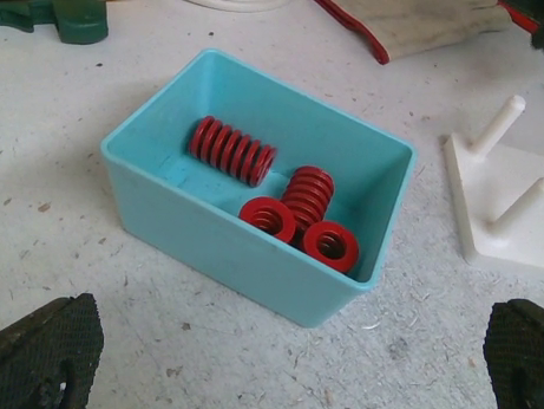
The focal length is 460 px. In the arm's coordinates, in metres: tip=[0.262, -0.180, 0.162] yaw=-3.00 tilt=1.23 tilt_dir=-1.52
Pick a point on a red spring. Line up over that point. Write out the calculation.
Red spring: pixel (218, 145)
Going straight down, the gripper lands: below the image
Offset right in the image ≈ -0.023 m
Offset up in the image ≈ 0.170 m
Image right, in the arm's axes = (cos(yaw), sin(yaw)) = (cos(-3.00), sin(-3.00)) = (-0.990, -0.141)
Image up, in the arm's axes = (-sin(yaw), cos(yaw)) = (0.141, -0.990)
Move = offset right · image right + offset up · image up = -0.023 · (-0.990, -0.141) + 0.170 · (0.141, -0.990) = (0.047, -0.165) m
Target = tip + move = (0.262, -0.180) + (0.047, -0.165) = (0.309, -0.345) m
Distance to move = √(0.047² + (-0.165)²) = 0.172 m
Lined up before the move (within 0.02 m)? 0.172 ≥ 0.02, so no
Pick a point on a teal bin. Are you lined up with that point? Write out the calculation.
Teal bin: pixel (178, 205)
Going straight down, the gripper lands: below the image
Offset right in the image ≈ -0.036 m
Offset up in the image ≈ 0.095 m
Image right, in the arm's axes = (cos(yaw), sin(yaw)) = (cos(-3.00), sin(-3.00)) = (-0.990, -0.141)
Image up, in the arm's axes = (-sin(yaw), cos(yaw)) = (0.141, -0.990)
Move = offset right · image right + offset up · image up = -0.036 · (-0.990, -0.141) + 0.095 · (0.141, -0.990) = (0.049, -0.089) m
Target = tip + move = (0.262, -0.180) + (0.049, -0.089) = (0.311, -0.269) m
Distance to move = √(0.049² + (-0.089)²) = 0.102 m
Lined up (within 0.02 m)? 0.102 ≥ 0.02, so no
